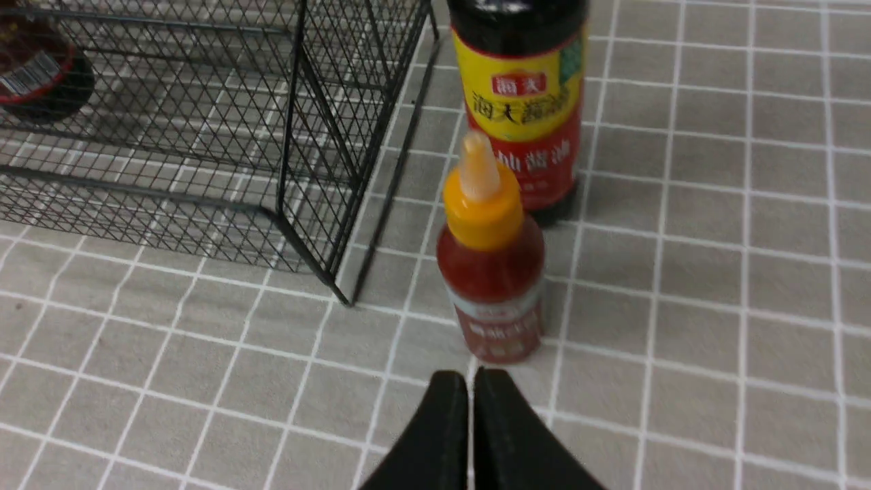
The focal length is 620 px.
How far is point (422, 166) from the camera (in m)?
0.44
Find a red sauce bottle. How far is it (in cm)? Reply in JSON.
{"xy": [491, 240], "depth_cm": 25.0}
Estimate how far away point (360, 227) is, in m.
0.42
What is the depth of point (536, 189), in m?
0.36
